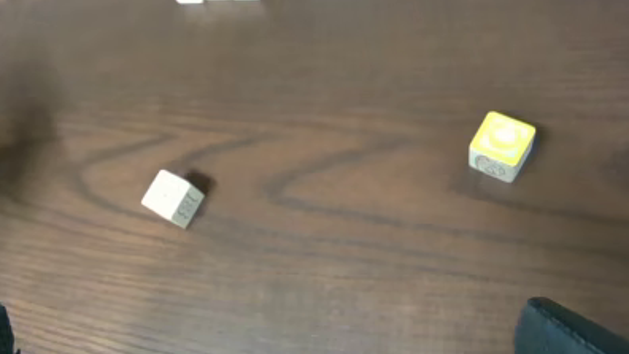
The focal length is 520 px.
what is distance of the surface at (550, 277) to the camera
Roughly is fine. It's about 0.33 m away.
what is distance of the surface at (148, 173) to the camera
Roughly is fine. It's about 0.43 m away.
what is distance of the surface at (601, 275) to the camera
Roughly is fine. It's about 0.32 m away.
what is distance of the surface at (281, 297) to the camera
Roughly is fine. It's about 0.36 m away.
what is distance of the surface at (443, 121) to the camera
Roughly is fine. It's about 0.38 m away.
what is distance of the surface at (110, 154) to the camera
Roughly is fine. It's about 0.44 m away.
